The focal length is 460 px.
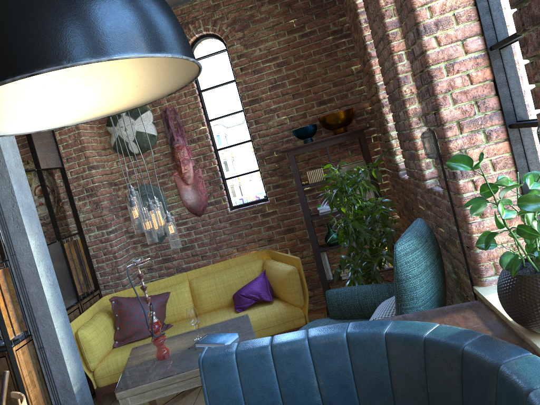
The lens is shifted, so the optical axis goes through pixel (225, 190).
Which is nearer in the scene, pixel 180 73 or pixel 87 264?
pixel 180 73

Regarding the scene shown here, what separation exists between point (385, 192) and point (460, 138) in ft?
7.84

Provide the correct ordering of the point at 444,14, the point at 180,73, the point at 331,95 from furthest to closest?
1. the point at 331,95
2. the point at 444,14
3. the point at 180,73

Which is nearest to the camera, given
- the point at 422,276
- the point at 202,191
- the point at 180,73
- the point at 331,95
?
the point at 180,73

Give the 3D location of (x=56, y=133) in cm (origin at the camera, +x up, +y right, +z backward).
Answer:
(56, -167, -457)

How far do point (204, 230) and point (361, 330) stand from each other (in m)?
2.87

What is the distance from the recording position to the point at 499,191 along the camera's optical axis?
204cm

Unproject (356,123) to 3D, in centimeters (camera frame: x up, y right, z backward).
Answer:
(63, 123, -438)

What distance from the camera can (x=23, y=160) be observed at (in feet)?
16.6

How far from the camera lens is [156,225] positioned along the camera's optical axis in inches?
123

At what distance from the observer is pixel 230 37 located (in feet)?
14.8

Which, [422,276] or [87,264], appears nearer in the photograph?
[422,276]

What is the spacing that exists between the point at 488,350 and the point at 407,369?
0.36 metres

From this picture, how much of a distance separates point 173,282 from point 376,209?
2100 mm

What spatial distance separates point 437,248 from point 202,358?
4.36 ft

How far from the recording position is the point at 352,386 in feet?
6.49

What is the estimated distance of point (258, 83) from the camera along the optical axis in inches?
177

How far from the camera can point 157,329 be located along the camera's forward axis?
10.3ft

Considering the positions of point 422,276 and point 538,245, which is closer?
point 538,245

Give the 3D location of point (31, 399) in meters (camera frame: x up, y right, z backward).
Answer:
(-1.52, -1.41, -3.38)

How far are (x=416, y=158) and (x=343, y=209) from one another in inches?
30.9

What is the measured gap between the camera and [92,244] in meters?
4.62

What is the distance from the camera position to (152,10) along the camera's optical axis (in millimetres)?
813
